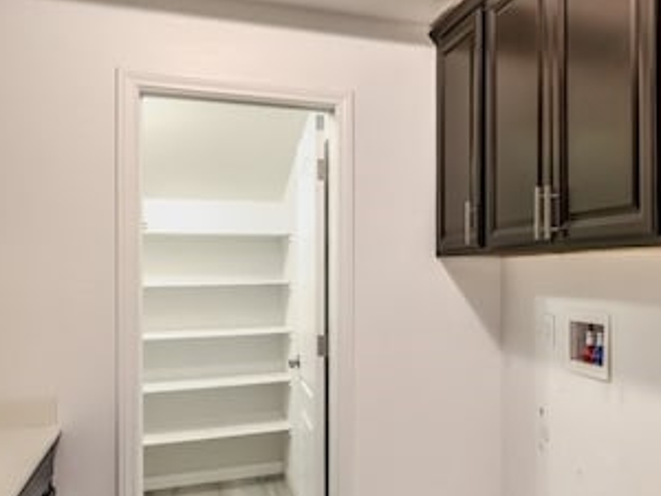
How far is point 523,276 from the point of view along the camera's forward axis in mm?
2636

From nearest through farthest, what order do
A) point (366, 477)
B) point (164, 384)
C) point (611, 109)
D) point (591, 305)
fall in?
point (611, 109)
point (591, 305)
point (366, 477)
point (164, 384)

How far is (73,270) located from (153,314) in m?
1.99

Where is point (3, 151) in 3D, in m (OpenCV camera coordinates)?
(-1.07, -0.31, 2.39)

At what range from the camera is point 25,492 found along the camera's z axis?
6.13 feet

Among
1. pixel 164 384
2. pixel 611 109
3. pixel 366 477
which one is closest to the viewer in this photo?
pixel 611 109

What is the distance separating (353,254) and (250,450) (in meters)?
2.28

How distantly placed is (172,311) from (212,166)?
1.01m

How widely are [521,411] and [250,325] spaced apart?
233 centimetres

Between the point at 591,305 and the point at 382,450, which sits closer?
the point at 591,305

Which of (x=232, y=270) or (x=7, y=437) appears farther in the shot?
(x=232, y=270)

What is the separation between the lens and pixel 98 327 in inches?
94.6

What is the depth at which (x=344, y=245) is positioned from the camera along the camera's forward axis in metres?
2.63

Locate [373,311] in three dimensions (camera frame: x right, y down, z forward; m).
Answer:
(0.19, 0.27, 2.65)

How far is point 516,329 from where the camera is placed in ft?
8.78

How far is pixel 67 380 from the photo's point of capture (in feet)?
7.77

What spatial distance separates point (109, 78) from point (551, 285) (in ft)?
5.88

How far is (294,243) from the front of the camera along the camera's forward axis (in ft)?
13.1

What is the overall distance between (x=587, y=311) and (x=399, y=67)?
4.21 feet

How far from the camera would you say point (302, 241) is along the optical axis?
11.0ft

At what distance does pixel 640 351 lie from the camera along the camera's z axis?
1.89m

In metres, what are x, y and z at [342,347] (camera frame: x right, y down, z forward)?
(0.06, 0.41, 2.61)

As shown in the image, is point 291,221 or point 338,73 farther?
point 291,221
